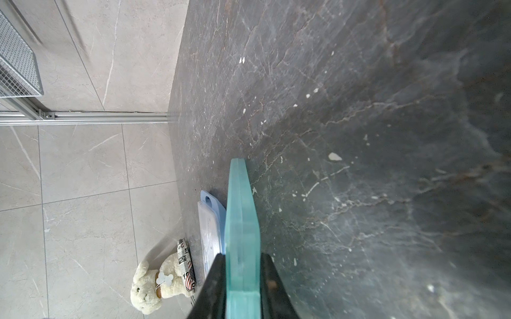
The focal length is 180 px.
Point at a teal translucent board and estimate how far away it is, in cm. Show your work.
Pixel: (247, 279)
Edge pixels: (225, 239), (260, 238)
Size in the image = sqrt((260 - 225)**2 + (239 - 238)**2) = 35 px
Real size ~ 1.7 cm
Depth = focal length * real size / size in the image = 180 * 1.7 / 35 = 8.7 cm
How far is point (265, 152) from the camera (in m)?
0.19
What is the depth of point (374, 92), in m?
0.10
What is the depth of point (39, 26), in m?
0.37
